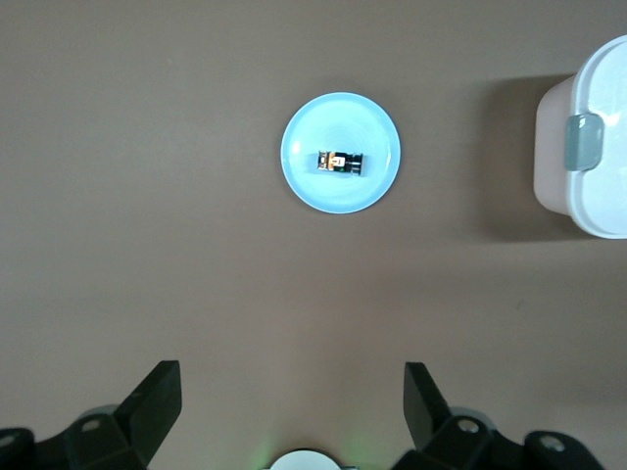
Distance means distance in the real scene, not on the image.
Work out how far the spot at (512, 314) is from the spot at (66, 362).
That's roughly 80.2 cm.
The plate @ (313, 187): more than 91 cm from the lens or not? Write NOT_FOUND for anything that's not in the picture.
No
